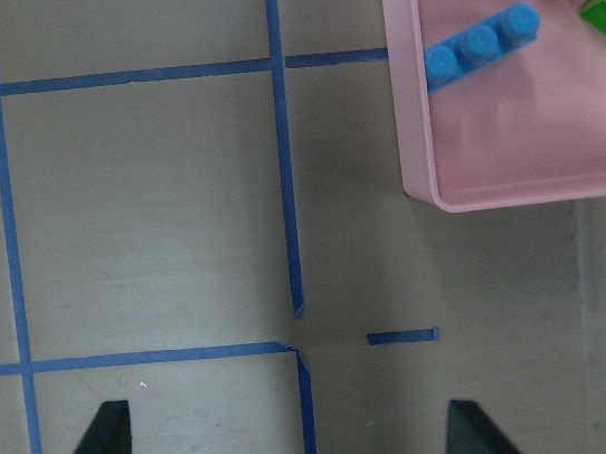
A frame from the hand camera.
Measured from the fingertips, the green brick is 0.422 meters away.
